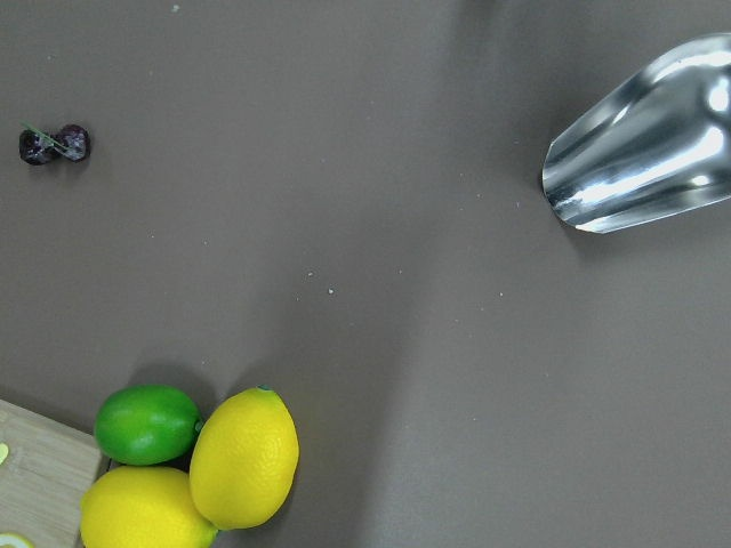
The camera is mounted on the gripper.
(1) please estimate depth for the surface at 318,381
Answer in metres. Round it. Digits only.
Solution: 0.37
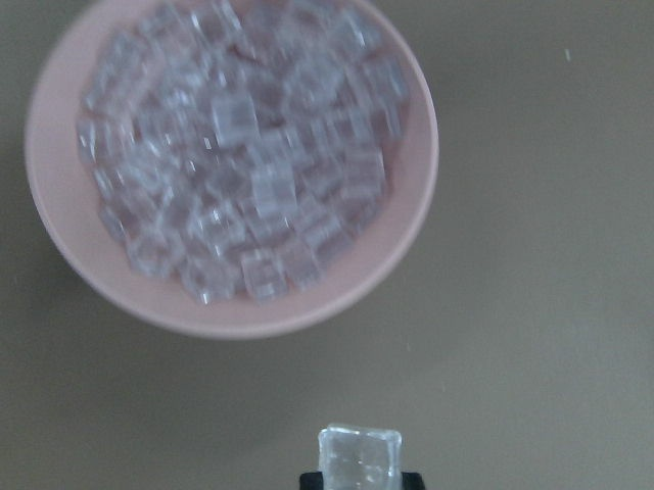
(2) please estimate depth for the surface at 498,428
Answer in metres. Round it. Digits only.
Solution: 0.36
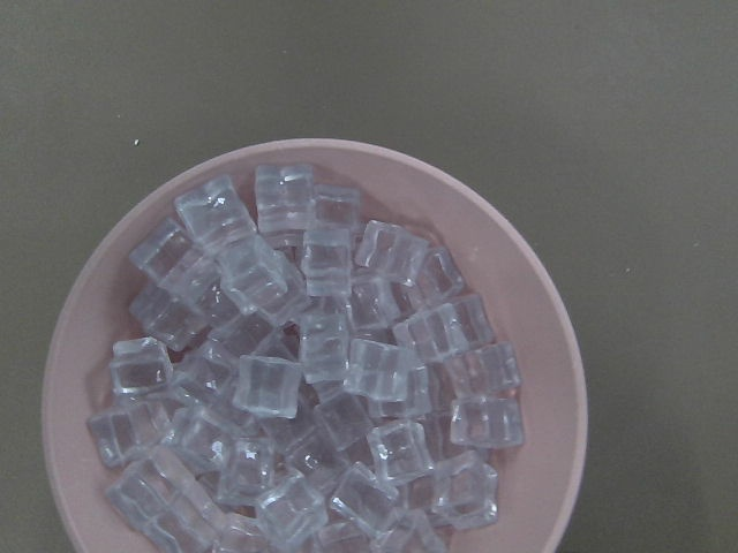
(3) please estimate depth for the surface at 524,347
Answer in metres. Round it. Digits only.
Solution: 0.24
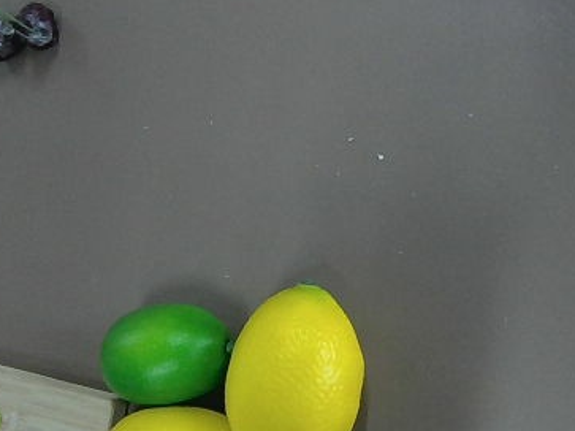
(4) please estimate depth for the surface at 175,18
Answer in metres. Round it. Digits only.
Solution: 0.44
